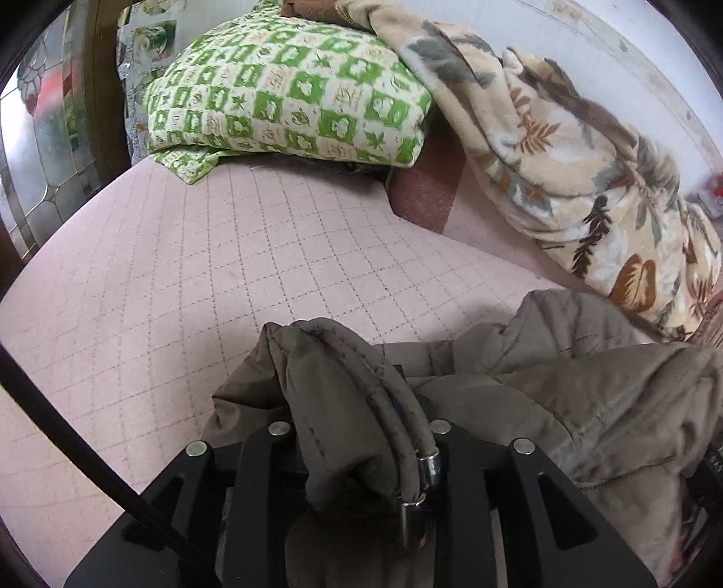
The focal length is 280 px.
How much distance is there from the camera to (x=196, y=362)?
193 millimetres

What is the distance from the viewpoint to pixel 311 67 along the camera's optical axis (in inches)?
9.08

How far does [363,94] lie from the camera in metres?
0.237

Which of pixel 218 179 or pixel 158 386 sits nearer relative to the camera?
pixel 158 386

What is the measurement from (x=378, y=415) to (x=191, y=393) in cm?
16.8

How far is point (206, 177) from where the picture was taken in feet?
1.138

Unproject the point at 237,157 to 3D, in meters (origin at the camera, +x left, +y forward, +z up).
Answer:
(0.207, 0.387, 0.243)

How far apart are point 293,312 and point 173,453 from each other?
15.9 centimetres

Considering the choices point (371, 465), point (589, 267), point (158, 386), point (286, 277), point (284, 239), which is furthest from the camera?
point (589, 267)

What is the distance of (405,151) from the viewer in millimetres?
276

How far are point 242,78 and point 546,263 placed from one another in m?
0.526

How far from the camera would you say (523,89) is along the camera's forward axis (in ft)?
0.904

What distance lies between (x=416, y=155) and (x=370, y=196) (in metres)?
0.118

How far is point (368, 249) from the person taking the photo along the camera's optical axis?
32.3 centimetres

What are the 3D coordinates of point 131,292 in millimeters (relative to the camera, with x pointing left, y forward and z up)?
(238, 217, 11)

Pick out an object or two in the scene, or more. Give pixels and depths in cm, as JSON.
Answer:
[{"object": "pink quilted bed", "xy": [190, 281], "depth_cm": 24.2}, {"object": "green-checked pillow", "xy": [289, 100], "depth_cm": 25.4}]

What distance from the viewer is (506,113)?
26.2cm

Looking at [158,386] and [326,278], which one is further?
[326,278]
